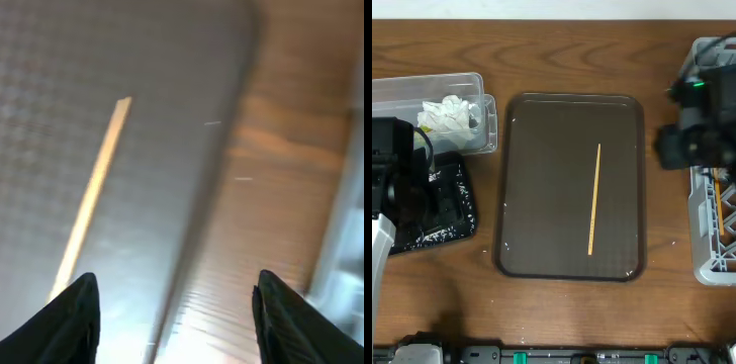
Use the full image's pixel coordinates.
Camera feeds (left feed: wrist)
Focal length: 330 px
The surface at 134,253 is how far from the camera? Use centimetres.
About 28.0 centimetres.
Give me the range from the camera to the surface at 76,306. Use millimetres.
Looks like 73 millimetres.
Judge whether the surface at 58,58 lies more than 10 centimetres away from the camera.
yes
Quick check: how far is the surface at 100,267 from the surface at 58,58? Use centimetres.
Roughly 19.0 centimetres in a straight line.
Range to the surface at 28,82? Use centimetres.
Roughly 29.5 centimetres from the viewpoint.
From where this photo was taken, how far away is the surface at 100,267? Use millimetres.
Somewhere near 284 millimetres.
